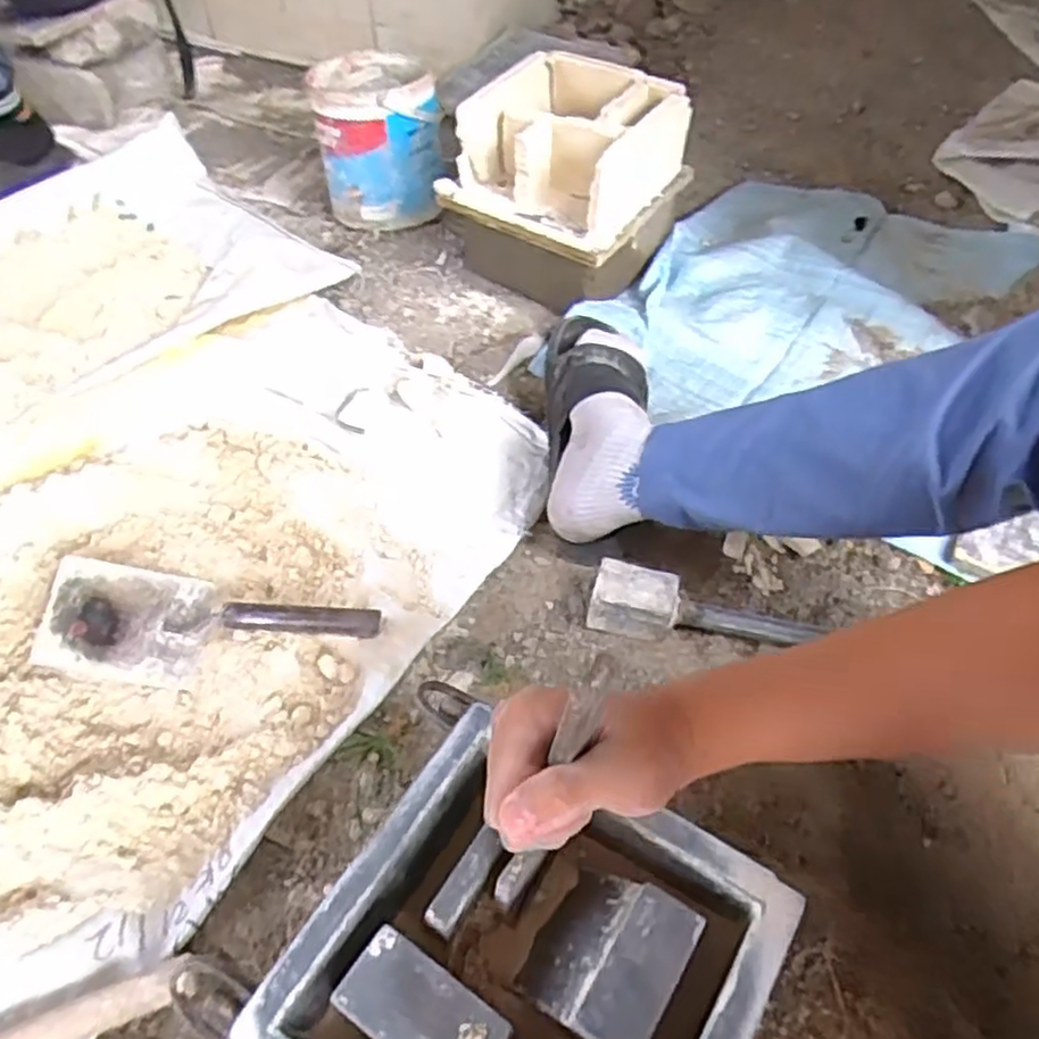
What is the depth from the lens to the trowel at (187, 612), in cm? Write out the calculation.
Edges: (54, 579), (375, 637)
Real span across the line of sight ≈ 29.0 cm
Apparent span = √((375 − 54)² + (637 − 579)²) = 326 px
Focal length ≈ 810 px
Depth = focal length × real span ÷ apparent span = 810 × 29.0 ÷ 326 = 72.1 cm
